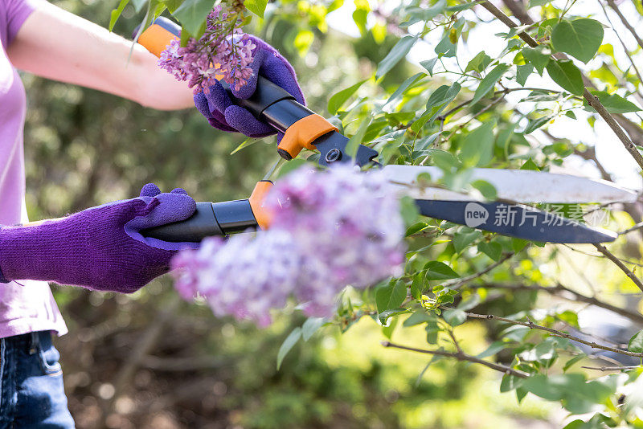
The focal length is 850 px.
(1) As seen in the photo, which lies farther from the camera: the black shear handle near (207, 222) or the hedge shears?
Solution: The black shear handle.
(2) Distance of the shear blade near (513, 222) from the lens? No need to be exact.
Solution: 756mm.
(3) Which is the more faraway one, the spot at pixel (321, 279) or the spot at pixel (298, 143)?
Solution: The spot at pixel (298, 143).
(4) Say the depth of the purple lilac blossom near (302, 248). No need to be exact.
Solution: 607mm.
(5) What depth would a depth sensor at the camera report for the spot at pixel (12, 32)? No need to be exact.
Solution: 1200mm.
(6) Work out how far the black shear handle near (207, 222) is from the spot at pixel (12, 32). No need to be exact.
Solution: 529mm.
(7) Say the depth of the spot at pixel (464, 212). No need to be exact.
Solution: 752mm.
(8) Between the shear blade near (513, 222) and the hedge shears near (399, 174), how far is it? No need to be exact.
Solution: 111mm.
